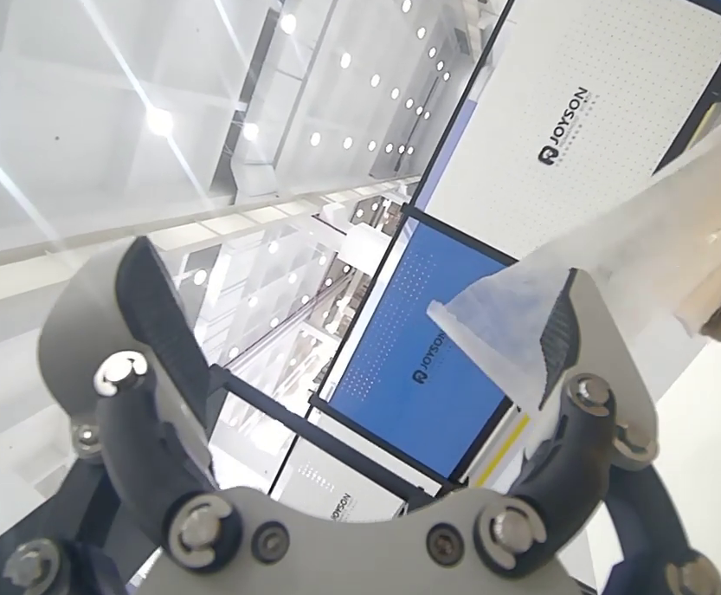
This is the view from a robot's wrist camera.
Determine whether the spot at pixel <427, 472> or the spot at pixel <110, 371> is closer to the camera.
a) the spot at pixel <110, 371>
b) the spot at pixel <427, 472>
a
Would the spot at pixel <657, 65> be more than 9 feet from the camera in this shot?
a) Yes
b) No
b
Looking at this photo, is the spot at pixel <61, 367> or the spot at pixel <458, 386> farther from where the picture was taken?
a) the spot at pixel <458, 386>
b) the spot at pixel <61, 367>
a
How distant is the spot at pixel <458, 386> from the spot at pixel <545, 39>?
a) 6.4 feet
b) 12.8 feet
a
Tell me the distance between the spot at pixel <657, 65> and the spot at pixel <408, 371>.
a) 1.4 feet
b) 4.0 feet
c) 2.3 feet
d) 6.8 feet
d
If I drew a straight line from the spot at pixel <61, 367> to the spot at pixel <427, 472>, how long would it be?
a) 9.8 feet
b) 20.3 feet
a
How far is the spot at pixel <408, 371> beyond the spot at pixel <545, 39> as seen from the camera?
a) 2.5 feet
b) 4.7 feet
a
